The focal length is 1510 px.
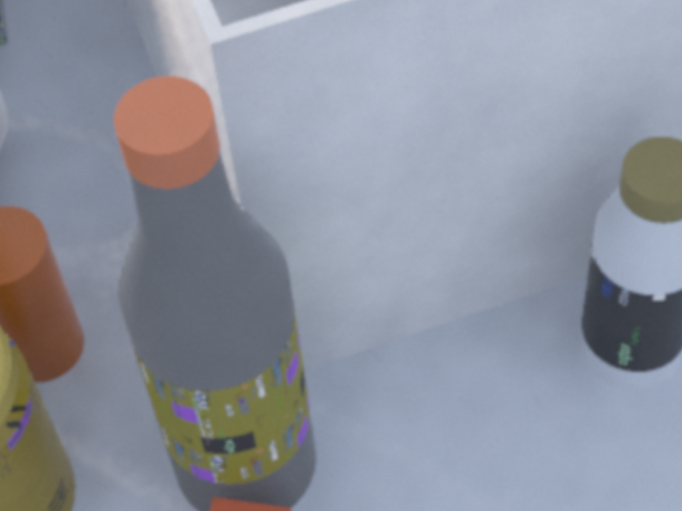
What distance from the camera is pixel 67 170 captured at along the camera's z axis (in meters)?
0.73

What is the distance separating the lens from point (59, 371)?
2.172 ft

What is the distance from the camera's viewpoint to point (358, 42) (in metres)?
0.50

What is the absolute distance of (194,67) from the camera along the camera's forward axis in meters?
0.55

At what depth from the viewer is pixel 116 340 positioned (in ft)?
2.21

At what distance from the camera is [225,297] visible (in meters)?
0.49

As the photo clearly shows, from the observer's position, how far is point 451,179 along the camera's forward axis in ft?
1.91

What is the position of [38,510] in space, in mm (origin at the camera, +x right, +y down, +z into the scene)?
(-118, 100, 591)

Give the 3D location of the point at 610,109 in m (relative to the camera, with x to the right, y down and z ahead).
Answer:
(0.103, -0.056, 0.583)

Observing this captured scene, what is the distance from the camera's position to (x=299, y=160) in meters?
0.54

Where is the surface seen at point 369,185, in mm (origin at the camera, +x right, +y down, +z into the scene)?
(11, -26, 568)

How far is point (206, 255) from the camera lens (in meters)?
0.48
